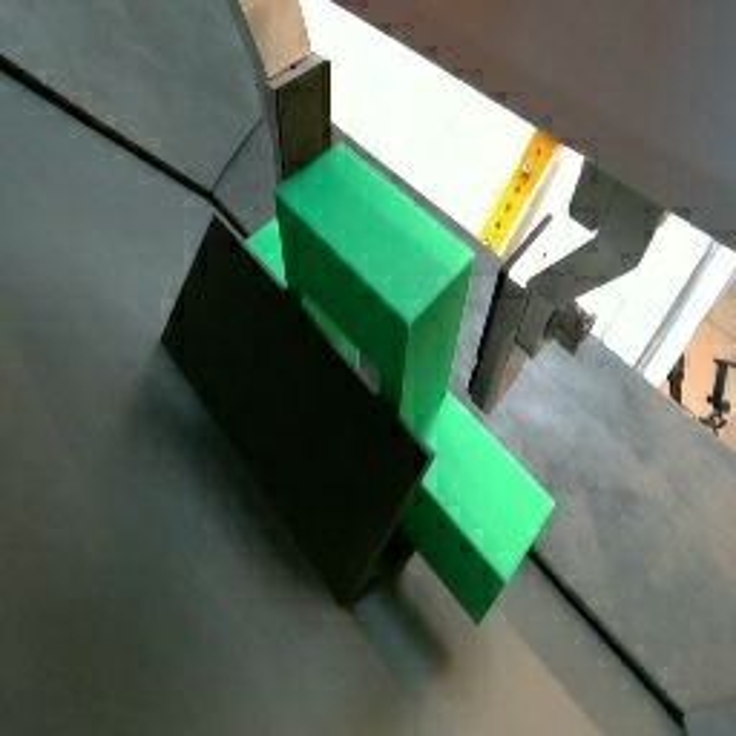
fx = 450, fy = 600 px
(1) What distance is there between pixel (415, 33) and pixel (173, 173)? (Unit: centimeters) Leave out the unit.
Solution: 45.8
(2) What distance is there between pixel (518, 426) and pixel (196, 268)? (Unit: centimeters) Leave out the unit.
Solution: 29.3
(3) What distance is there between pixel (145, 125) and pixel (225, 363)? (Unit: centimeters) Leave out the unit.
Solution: 34.9
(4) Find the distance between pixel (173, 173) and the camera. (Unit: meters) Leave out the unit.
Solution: 0.469
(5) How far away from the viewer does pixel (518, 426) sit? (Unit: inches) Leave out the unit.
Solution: 15.2
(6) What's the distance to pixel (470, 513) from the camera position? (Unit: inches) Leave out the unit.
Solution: 6.2
